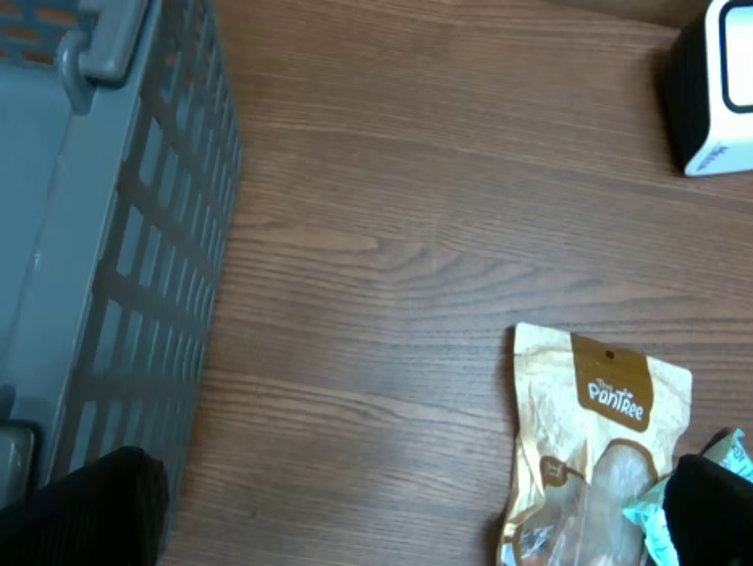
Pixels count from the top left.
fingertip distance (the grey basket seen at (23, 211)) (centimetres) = 43
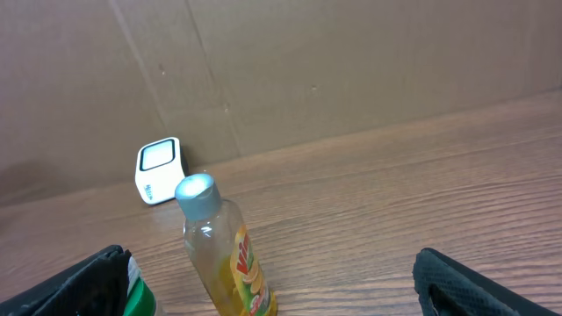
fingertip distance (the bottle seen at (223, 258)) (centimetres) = 14
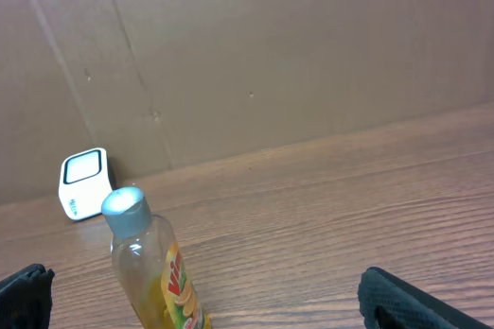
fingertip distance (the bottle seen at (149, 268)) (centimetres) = 14
